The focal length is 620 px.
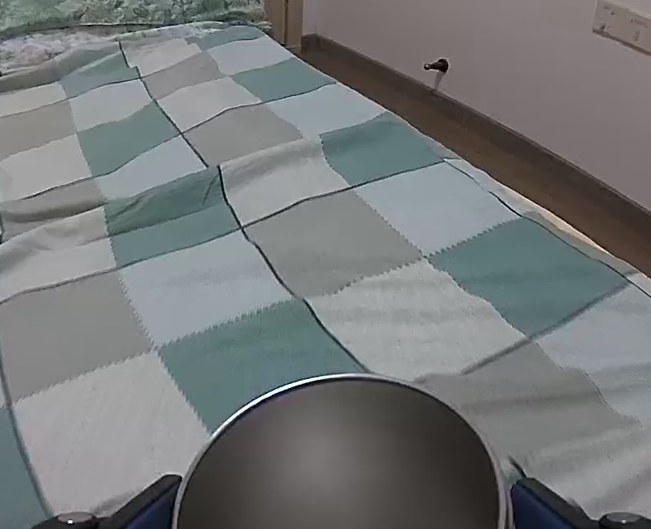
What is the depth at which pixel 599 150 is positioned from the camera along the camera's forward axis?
4.796 ft

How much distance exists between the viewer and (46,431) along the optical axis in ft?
1.045

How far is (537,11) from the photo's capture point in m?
1.486

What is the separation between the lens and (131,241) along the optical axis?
1.554 ft

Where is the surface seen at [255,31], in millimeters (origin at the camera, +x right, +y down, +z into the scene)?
(-105, -348, 876)

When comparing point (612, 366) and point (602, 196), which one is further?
point (602, 196)

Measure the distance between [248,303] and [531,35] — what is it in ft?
4.678

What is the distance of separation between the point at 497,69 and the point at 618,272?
4.616ft

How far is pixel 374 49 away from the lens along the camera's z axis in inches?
83.66

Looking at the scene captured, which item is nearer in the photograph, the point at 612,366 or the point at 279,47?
the point at 612,366

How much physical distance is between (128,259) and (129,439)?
0.570 feet

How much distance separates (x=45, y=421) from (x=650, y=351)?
378 millimetres

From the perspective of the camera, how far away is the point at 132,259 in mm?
456

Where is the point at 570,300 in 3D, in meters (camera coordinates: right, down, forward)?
(0.167, 0.022, 0.401)

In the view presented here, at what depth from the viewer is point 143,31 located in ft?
2.867

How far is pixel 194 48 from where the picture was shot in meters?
0.819

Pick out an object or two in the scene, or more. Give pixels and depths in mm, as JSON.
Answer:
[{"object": "bed", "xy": [223, 246], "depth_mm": 465}]

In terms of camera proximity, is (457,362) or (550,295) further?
(550,295)
